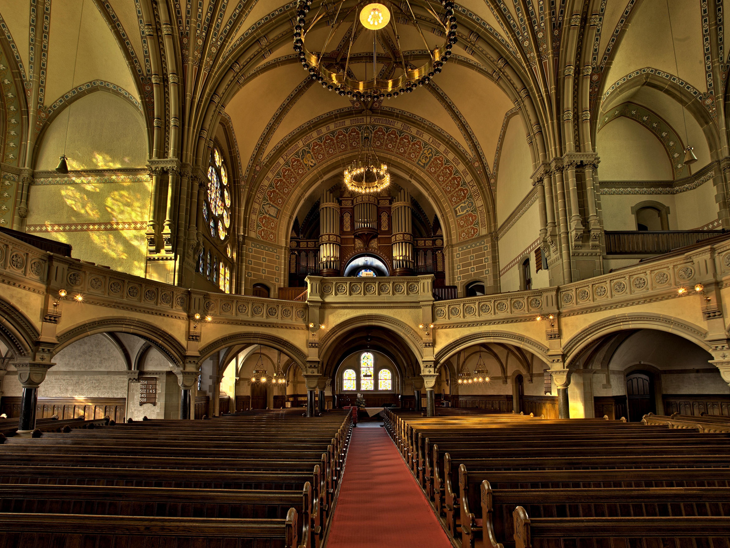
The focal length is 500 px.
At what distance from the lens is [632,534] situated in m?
3.61

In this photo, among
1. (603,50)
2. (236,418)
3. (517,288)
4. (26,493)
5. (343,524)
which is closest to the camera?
(26,493)

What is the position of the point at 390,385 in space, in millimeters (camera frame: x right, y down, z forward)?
(1693, 7479, 33666)

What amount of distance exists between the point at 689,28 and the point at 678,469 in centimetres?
1849

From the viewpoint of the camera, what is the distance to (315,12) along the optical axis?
66.8 ft

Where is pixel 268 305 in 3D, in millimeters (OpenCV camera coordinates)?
(-3534, 1168, 18521)

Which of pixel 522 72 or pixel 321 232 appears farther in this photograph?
pixel 321 232

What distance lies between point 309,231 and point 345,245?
4764 millimetres

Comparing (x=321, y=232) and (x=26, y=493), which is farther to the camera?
(x=321, y=232)

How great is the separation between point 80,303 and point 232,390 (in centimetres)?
1265

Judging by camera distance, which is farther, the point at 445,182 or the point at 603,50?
the point at 445,182

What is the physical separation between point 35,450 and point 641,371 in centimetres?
1854

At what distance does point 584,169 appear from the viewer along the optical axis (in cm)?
1783

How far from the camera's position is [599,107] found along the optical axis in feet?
60.8

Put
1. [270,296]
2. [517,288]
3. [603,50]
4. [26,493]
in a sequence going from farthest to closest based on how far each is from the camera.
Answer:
1. [270,296]
2. [517,288]
3. [603,50]
4. [26,493]

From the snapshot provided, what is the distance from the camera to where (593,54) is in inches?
707

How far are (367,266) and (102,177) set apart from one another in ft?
52.8

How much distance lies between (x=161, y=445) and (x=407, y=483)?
193 inches

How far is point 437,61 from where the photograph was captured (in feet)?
44.9

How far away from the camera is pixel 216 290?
2175 centimetres

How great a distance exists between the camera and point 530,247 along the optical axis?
20343 mm

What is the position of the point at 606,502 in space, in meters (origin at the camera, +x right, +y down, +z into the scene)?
(2.22, 2.10, 4.58)

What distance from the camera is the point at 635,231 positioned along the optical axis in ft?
58.9
